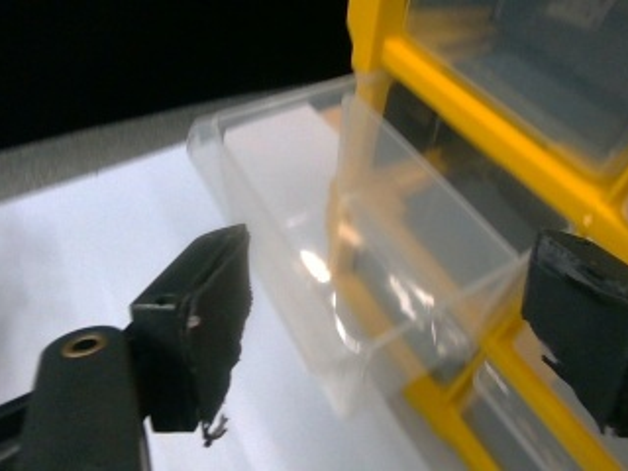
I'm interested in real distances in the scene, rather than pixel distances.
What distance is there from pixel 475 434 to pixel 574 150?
19.9cm

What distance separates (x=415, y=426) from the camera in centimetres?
29.7

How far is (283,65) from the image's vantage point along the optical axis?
1.395m

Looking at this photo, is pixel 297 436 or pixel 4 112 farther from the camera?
pixel 4 112

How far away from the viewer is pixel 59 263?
15.35 inches

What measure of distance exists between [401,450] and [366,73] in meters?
0.243

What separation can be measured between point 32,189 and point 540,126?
4.479 ft

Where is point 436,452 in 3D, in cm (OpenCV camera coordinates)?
(8.4, 14.9, 28.6)

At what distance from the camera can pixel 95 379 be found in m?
0.059

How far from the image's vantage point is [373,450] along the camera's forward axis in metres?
0.289

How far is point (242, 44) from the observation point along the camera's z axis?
1.281 meters

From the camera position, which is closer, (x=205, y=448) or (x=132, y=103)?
(x=205, y=448)

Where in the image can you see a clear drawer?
(342, 265)

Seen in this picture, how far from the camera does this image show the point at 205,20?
1.187 m

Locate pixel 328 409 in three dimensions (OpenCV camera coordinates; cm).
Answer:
(1.1, 12.5, 30.7)

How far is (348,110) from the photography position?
0.703 ft

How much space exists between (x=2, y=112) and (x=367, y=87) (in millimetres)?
1283

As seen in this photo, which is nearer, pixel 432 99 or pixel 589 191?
pixel 589 191
